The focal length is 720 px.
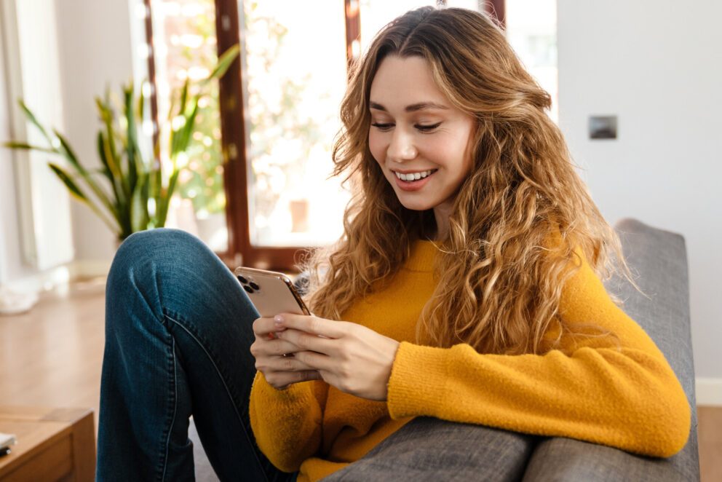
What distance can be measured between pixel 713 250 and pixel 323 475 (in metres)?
1.88

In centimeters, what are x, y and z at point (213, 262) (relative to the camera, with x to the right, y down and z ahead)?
(-26, 4, 129)

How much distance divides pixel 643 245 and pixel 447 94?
0.83 meters

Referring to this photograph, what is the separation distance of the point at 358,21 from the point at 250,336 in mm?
3282

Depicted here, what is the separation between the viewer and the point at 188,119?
13.1 ft

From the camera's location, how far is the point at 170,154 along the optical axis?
4066 mm

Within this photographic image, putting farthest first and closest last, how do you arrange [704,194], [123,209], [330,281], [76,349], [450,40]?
1. [123,209]
2. [76,349]
3. [704,194]
4. [330,281]
5. [450,40]

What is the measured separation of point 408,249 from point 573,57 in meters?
1.51

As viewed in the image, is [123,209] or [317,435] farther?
[123,209]

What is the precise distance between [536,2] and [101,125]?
274 cm

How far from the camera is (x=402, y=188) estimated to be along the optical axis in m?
1.21

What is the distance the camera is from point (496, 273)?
3.46 ft

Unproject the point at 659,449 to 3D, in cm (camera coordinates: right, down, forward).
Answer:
(34, 23, 81)

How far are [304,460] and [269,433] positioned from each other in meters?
0.10

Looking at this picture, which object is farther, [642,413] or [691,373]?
[691,373]

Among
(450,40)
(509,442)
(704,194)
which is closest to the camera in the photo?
(509,442)

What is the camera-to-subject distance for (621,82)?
2.50m

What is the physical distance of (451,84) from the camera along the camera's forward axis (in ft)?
3.73

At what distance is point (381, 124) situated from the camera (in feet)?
3.96

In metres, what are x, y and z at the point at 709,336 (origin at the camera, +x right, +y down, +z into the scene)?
(1.22, 0.33, 2.54)

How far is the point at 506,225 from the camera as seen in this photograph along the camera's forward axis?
1096 mm

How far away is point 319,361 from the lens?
0.96 meters

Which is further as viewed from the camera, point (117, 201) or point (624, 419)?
point (117, 201)
